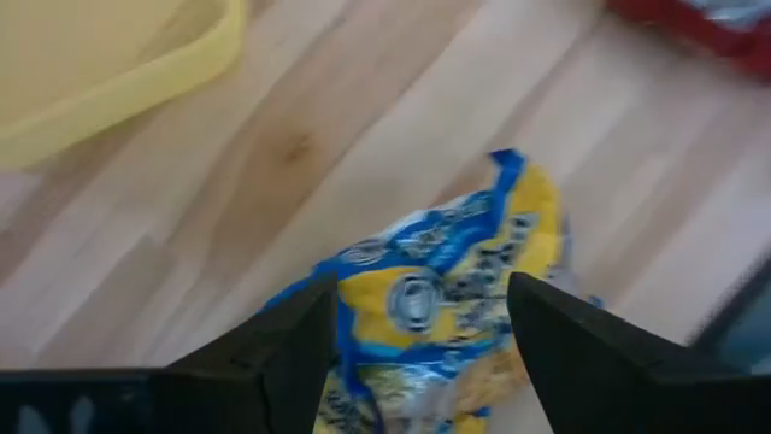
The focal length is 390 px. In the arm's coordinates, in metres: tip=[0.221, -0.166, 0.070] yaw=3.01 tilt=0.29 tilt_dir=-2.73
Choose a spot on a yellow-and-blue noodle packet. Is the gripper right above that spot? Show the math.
Yellow-and-blue noodle packet: pixel (452, 289)
Spot straight below the gripper: (405, 267)
Error right in the picture ≈ 0.016 m
Error up in the picture ≈ -0.009 m
Picture right, in the arm's axes = (cos(yaw), sin(yaw)) = (cos(3.01), sin(3.01)) = (-0.991, 0.131)
Picture up, in the arm's axes = (-sin(yaw), cos(yaw)) = (-0.131, -0.991)
Move = error right × picture right + error up × picture up = 0.016 × (-0.991, 0.131) + (-0.009) × (-0.131, -0.991) = (-0.015, 0.011) m
Target = tip + move = (0.221, -0.166) + (-0.015, 0.011) = (0.206, -0.155) m
Length of the move = √((-0.015)² + 0.011²) = 0.019 m
Lined up (within 0.02 m)? 0.019 < 0.02, so yes
